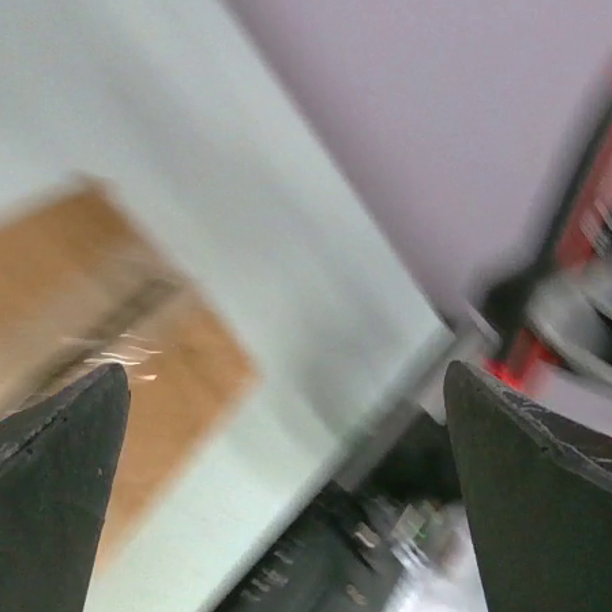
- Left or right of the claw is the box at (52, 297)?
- Left
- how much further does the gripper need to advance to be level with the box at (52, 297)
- About 3.1 in
